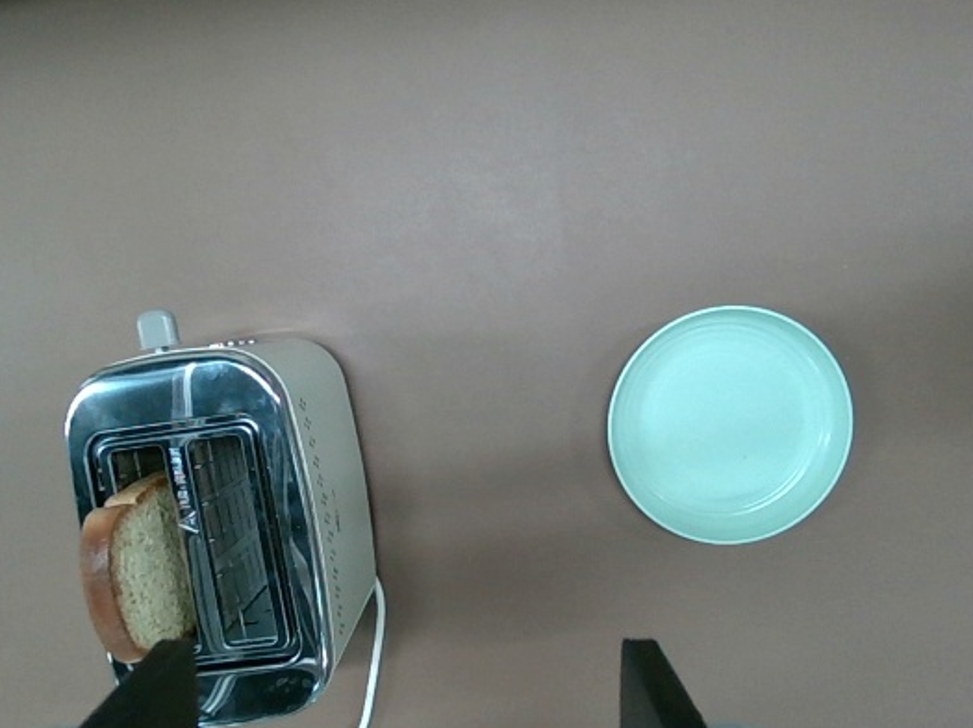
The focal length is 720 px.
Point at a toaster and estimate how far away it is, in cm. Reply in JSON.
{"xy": [243, 421], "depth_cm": 44.7}
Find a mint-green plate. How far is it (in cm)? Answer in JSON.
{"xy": [731, 410], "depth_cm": 60.2}
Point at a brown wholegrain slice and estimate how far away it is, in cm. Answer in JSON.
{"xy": [138, 586], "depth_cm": 43.4}
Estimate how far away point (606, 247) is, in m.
0.60
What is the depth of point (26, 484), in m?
0.66
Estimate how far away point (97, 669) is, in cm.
67.1
